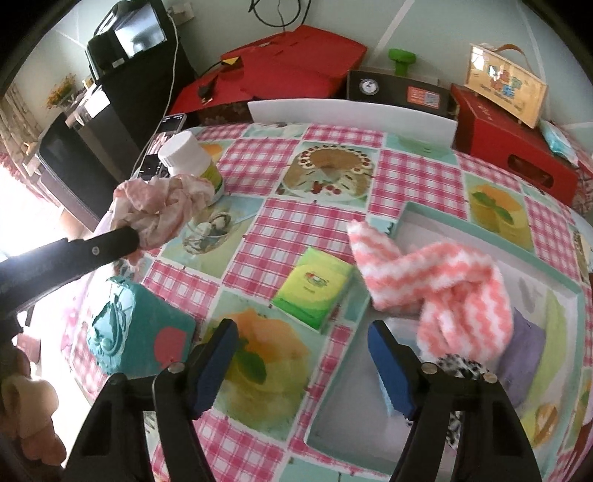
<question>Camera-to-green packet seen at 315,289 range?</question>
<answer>184 mm</answer>
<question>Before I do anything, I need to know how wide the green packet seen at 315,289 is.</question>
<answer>48 mm</answer>
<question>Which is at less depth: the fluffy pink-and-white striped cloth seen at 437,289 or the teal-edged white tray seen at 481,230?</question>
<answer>the fluffy pink-and-white striped cloth</answer>
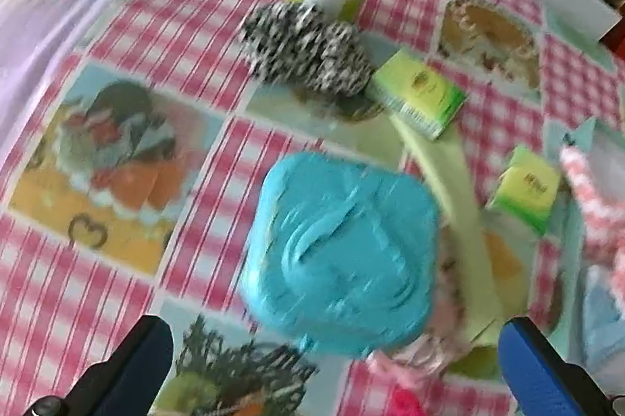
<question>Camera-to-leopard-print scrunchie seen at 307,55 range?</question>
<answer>270 mm</answer>
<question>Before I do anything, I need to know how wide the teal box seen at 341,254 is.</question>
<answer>84 mm</answer>
